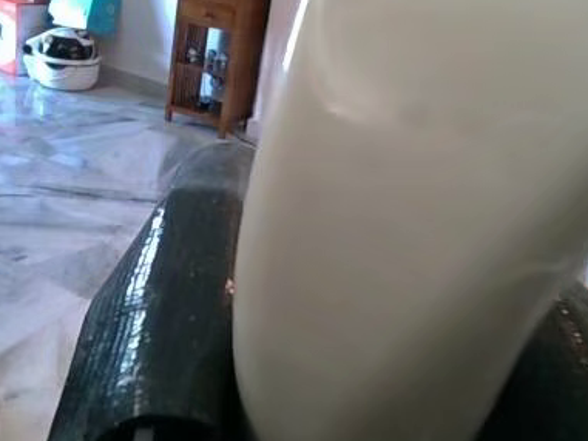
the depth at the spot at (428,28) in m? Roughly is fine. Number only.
0.07

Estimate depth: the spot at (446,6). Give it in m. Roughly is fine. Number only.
0.07

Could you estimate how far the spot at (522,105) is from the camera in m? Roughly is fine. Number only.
0.07

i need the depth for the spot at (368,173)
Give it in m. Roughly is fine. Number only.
0.07

